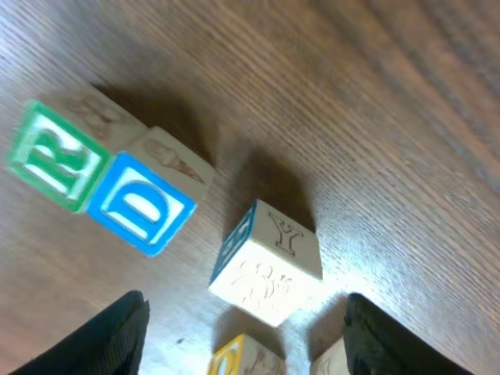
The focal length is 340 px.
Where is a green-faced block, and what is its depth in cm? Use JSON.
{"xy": [59, 160], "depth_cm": 10.8}
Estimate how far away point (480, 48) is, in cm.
10.8
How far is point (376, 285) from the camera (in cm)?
15.0
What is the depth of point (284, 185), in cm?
13.6
